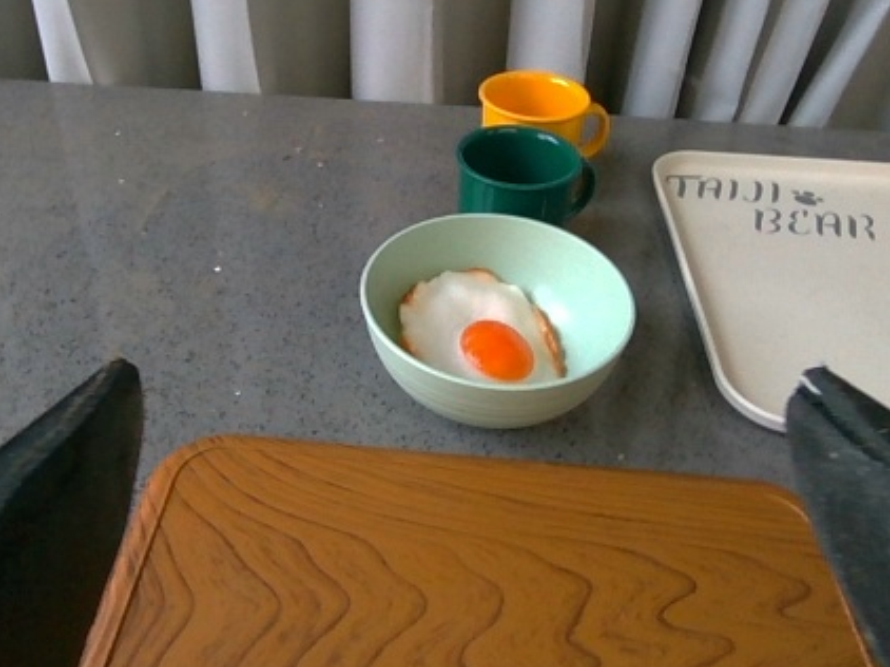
how much do we shift the wrist sideways to center the fingers on the wooden cutting board seen at <490, 583>
In centimetres, please. Just the number. Positive means right.
3.2
What's the approach-axis offset to the wooden cutting board seen at <490, 583> from the fingertips in centimetres? Just the number.
12.6
